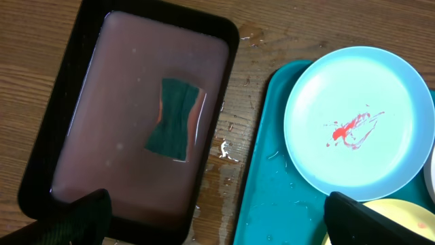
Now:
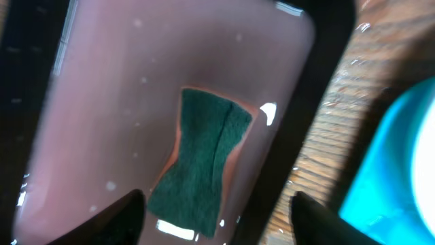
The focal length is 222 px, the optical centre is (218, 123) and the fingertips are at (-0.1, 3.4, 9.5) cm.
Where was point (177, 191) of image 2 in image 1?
[162, 134]
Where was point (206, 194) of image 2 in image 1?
[178, 134]
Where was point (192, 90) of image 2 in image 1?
[167, 78]
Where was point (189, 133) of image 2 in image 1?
[166, 101]
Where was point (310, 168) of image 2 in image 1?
[239, 122]
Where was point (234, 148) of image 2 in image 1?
[192, 106]
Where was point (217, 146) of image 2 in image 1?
[182, 106]
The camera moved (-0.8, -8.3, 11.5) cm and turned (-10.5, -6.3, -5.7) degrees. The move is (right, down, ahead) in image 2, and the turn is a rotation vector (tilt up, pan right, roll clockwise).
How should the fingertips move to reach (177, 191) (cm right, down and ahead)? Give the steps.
Match in image 1: (162, 134)
Lens distortion: small
With the camera's turn undone = (162, 134) rotated by (10.5, 6.3, 5.7) degrees = (188, 89)
Disparity in y = 89 − 191 = -102 px
Pixels from centre = 89 − 123 = -34 px
Depth = (focal length × move down − pixels from centre × move ahead) / disparity = (222 × (-8.3) − (-34) × 11.5) / (-102) = (-1842.6 − (-391)) / (-102) = -1451.6 / (-102) = 14.2 cm
Right of the camera = (x − centre x) × depth / focal length = (177 − 218) × 14.2 / 222 = -2.6 cm
Down from the camera = (y − centre y) × depth / focal length = (191 − 123) × 14.2 / 222 = 4.3 cm
Offset = (right, down, depth) − fingertips = (-2.6, 4.3, 14.2) − (-0.1, 3.4, 9.5) = (-2.5, 0.9, 4.7) cm
Between the fingers? no
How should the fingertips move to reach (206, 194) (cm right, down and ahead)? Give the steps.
Match in image 1: (178, 134)
Lens distortion: small
With the camera's turn undone = (178, 134) rotated by (10.5, 6.3, 5.7) degrees = (204, 90)
Disparity in y = 90 − 194 = -104 px
Pixels from centre = 90 − 123 = -33 px
Depth = (focal length × move down − pixels from centre × move ahead) / disparity = (222 × (-8.3) − (-33) × 11.5) / (-104) = (-1842.6 − (-379.5)) / (-104) = -1463.1 / (-104) = 14.1 cm
Right of the camera = (x − centre x) × depth / focal length = (206 − 218) × 14.1 / 222 = -0.8 cm
Down from the camera = (y − centre y) × depth / focal length = (194 − 123) × 14.1 / 222 = 4.5 cm
Offset = (right, down, depth) − fingertips = (-0.8, 4.5, 14.1) − (-0.1, 3.4, 9.5) = (-0.7, 1.1, 4.6) cm
Between the fingers? no
